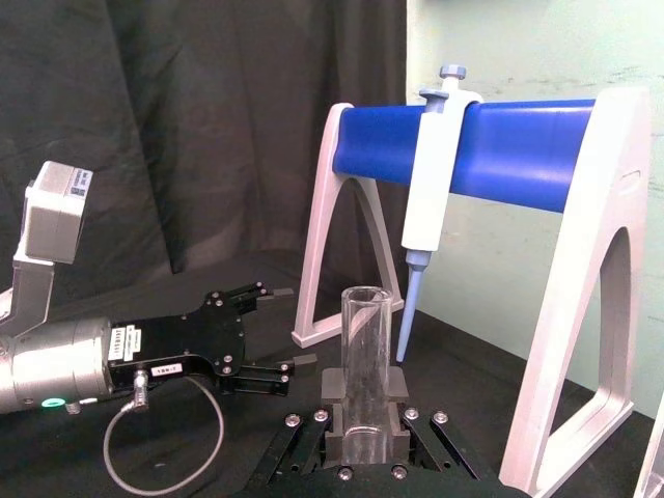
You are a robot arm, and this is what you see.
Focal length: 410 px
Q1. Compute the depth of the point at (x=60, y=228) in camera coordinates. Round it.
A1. approximately 8 inches

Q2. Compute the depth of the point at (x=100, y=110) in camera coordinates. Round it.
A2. approximately 23 inches

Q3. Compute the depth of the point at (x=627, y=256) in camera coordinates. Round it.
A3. approximately 11 inches

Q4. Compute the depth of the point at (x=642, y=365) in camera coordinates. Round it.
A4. approximately 25 inches

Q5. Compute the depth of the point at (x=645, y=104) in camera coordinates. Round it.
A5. approximately 9 inches

